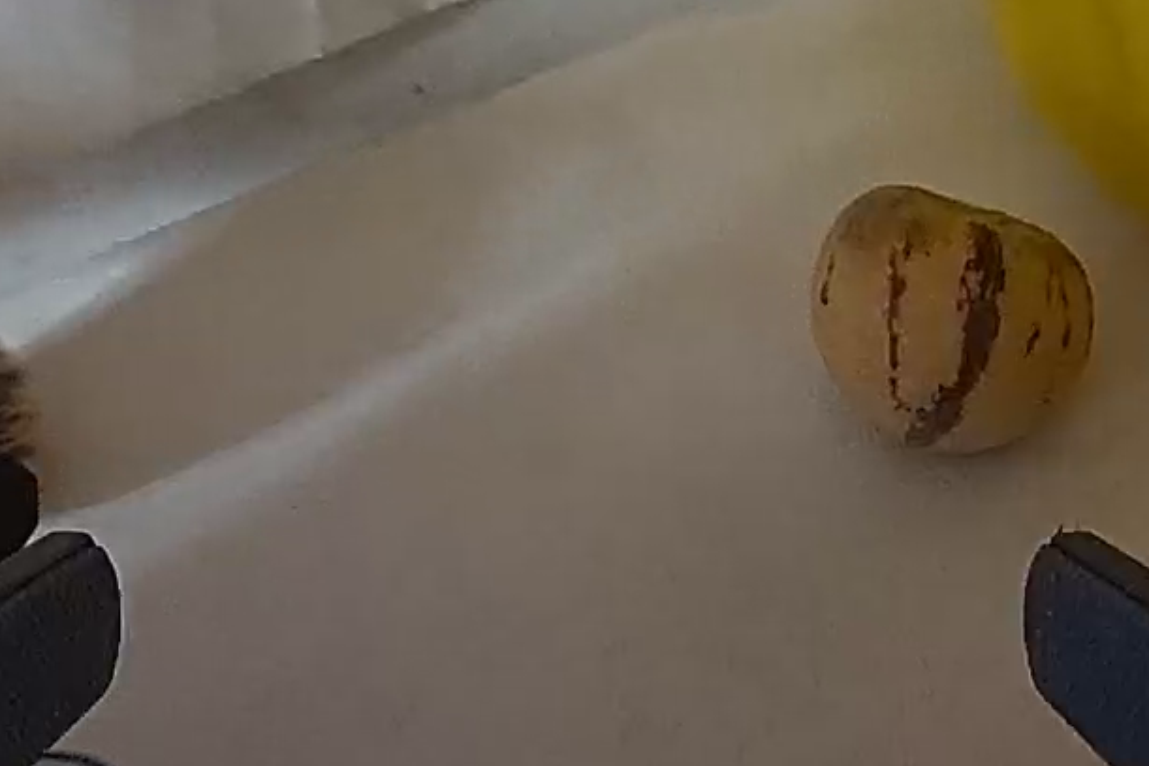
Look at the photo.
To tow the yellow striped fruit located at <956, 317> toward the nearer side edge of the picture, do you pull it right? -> yes
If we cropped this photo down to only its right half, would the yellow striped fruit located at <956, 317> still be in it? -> yes
